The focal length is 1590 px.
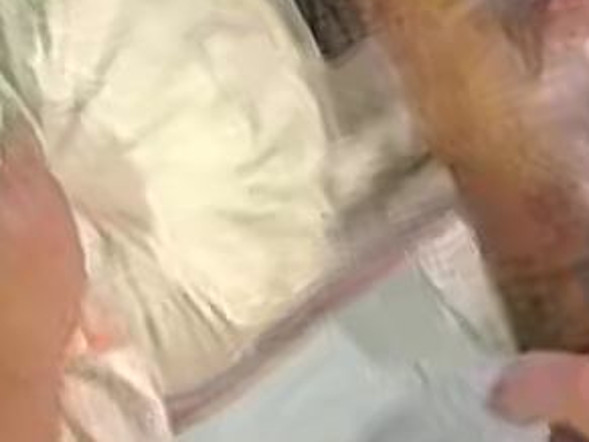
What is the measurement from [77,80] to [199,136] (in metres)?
0.057

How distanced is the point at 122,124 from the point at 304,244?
97mm

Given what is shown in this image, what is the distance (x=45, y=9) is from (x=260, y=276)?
0.455ft

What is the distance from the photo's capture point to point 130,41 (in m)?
0.621

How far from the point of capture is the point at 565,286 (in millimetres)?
609

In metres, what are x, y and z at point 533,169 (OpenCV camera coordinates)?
(0.087, -0.020, 0.610)

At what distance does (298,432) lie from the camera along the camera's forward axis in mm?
1573

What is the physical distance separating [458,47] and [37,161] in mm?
166

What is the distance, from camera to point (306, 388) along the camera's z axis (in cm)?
158.0

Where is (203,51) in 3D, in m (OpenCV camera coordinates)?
(-0.036, -0.068, 0.638)

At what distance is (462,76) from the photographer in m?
0.611

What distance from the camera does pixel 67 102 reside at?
60.6cm

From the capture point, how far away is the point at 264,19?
654 millimetres

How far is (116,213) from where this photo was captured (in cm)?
61.6

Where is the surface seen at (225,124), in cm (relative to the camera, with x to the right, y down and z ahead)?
(-2.7, -3.9, 64.2)

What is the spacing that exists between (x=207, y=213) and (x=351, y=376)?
0.945 metres

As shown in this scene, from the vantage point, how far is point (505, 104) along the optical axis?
0.610m

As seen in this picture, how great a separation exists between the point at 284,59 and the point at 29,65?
0.365 ft
